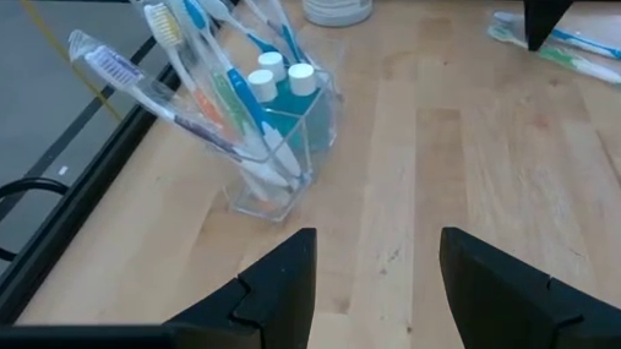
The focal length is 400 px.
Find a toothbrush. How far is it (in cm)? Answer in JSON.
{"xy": [506, 18], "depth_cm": 57.6}
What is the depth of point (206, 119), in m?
0.309
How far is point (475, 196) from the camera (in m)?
0.364
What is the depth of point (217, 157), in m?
0.415
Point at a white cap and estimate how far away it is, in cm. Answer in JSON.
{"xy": [300, 71], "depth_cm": 34.6}
